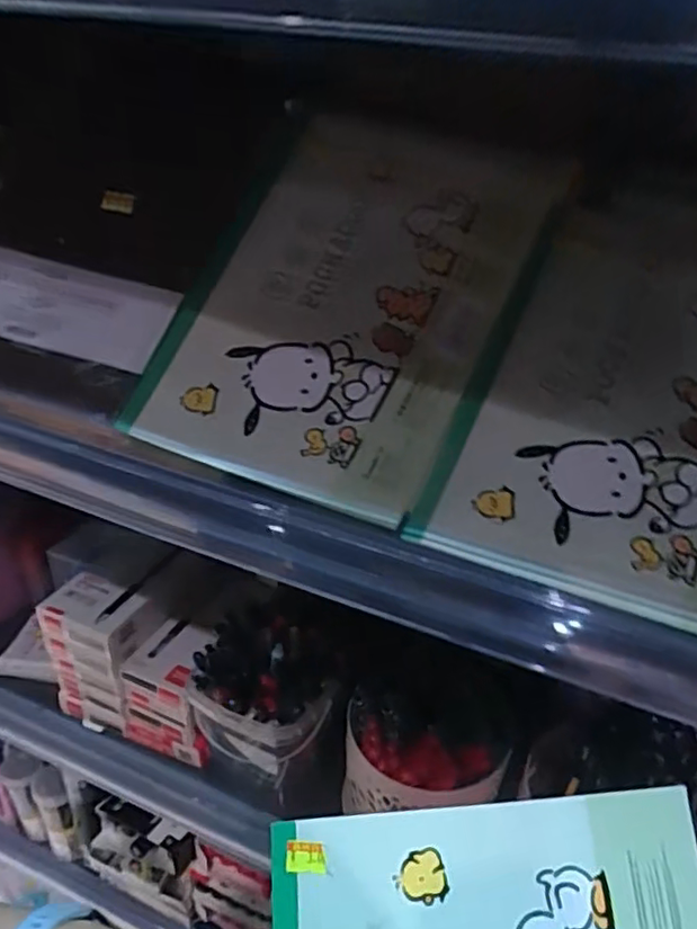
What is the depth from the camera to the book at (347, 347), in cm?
40.1
